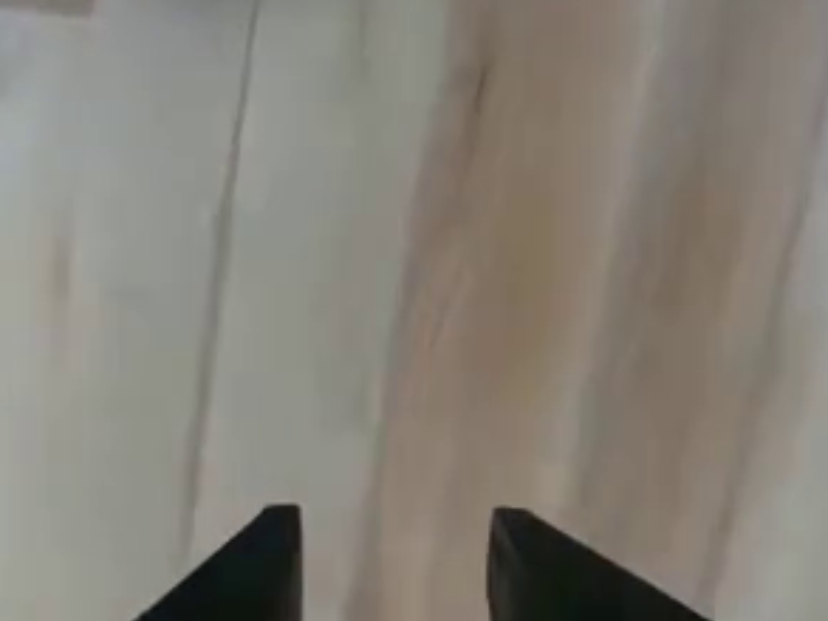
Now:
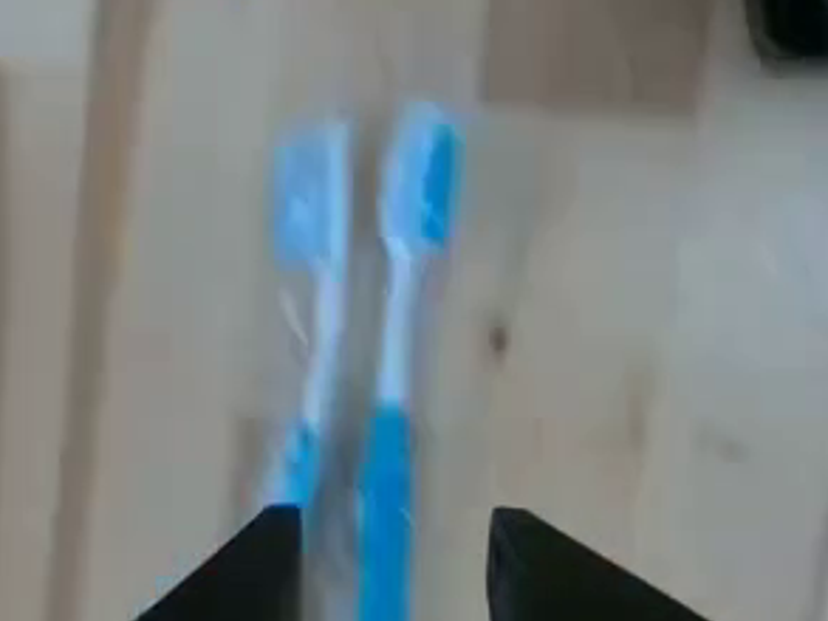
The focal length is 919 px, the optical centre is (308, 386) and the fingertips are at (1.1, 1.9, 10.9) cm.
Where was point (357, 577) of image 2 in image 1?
out of view
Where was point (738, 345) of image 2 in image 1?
[130, 206]
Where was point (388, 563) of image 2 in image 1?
out of view
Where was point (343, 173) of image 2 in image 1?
out of view
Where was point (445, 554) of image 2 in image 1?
out of view
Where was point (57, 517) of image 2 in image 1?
out of view
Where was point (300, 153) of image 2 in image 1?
out of view
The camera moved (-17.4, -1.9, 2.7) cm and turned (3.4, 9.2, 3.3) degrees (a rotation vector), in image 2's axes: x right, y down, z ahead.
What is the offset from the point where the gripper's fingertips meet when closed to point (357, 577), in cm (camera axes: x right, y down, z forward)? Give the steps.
Same point in image 1: out of view, so can't triangulate
Depth by eye ≈ 20.6 cm
Right of the camera = (x - centre x) · depth / focal length = (357 - 308) · 20.6 / 919 = 1.1 cm
Down from the camera = (y - centre y) · depth / focal length = (577 - 386) · 20.6 / 919 = 4.3 cm
Offset = (right, down, depth) - fingertips = (1.1, 4.3, 20.6) - (1.1, 1.9, 10.9) = (0.0, 2.4, 9.7) cm
Is that point where the fingertips would close? no
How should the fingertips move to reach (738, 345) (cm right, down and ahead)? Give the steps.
Same point in image 1: (130, 206)
Lens distortion: small
With the camera's turn undone = (130, 206) rotated by (-3.4, -9.2, -3.3) degrees = (-36, 270)
Parallax in x = -36 - 738 = -774 px
Pixels from centre = -36 - 308 = -344 px
Depth = (focal length · move right - pixels from centre · move ahead) / parallax = (919 · (-17.4) - (-344) · 2.7) / (-774) = (-15990.6 - (-928.8)) / (-774) = -15061.8 / (-774) = 19.5 cm
Right of the camera = (x - centre x) · depth / focal length = (738 - 308) · 19.5 / 919 = 9.1 cm
Down from the camera = (y - centre y) · depth / focal length = (345 - 386) · 19.5 / 919 = -0.9 cm
Offset = (right, down, depth) - fingertips = (9.1, -0.9, 19.5) - (1.1, 1.9, 10.9) = (8.0, -2.8, 8.6) cm
Is that point where the fingertips would close? no
